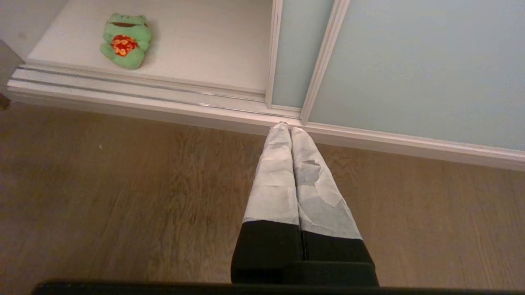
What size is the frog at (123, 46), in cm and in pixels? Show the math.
True span ≈ 15.2 cm
Edge pixels: (119, 66), (131, 15)
Apparent span = √((131 - 119)² + (66 - 15)²) = 52 px
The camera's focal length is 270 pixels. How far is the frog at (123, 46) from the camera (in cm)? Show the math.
Distance = focal length × true span / apparent span = 270 × 15.2 / 52 = 78.9 cm
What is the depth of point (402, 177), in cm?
75.7
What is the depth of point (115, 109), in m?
0.768
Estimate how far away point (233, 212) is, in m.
0.683
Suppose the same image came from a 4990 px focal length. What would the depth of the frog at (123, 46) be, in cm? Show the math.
Distance = focal length × true span / apparent span = 4990 × 15.2 / 52 = 1458.6 cm
